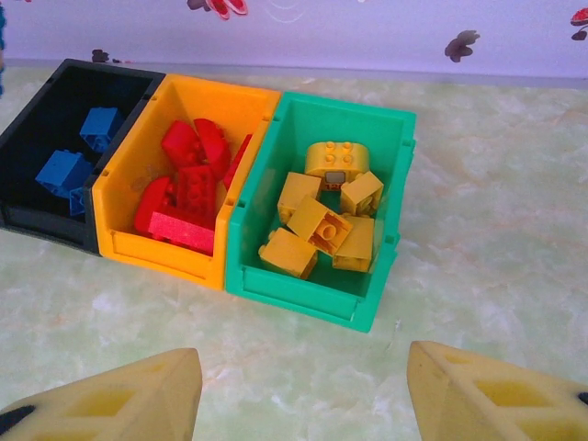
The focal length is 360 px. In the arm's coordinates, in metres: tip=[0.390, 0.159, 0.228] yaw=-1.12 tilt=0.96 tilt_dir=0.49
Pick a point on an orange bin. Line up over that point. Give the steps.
Orange bin: at (197, 96)
Going straight down, the gripper lands at: (323, 405)
Error right in the image ≈ -0.106 m
Error up in the image ≈ 0.268 m
Image right, in the arm's axes = (cos(yaw), sin(yaw)) = (cos(-1.12), sin(-1.12)) = (0.436, -0.900)
Image up, in the arm's axes = (-sin(yaw), cos(yaw)) = (0.900, 0.436)
Move = error right * image right + error up * image up = -0.106 * (0.436, -0.900) + 0.268 * (0.900, 0.436) = (0.195, 0.212) m
Goal = tip + move = (0.390, 0.159) + (0.195, 0.212) = (0.585, 0.371) m
Distance to move = sqrt(0.195^2 + 0.212^2) = 0.288 m
Lined up to begin with (within 0.02 m)? 0.288 >= 0.02, so no
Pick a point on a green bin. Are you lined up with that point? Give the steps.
Green bin: at (344, 110)
Going straight down, the gripper lands at: (323, 405)
Error right in the image ≈ 0.034 m
Error up in the image ≈ 0.225 m
Image right, in the arm's axes = (cos(yaw), sin(yaw)) = (cos(-1.12), sin(-1.12)) = (0.436, -0.900)
Image up, in the arm's axes = (-sin(yaw), cos(yaw)) = (0.900, 0.436)
Move = error right * image right + error up * image up = 0.034 * (0.436, -0.900) + 0.225 * (0.900, 0.436) = (0.217, 0.068) m
Goal = tip + move = (0.390, 0.159) + (0.217, 0.068) = (0.607, 0.227) m
Distance to move = sqrt(0.217^2 + 0.068^2) = 0.227 m
Lined up (within 0.02 m)? 0.227 >= 0.02, so no
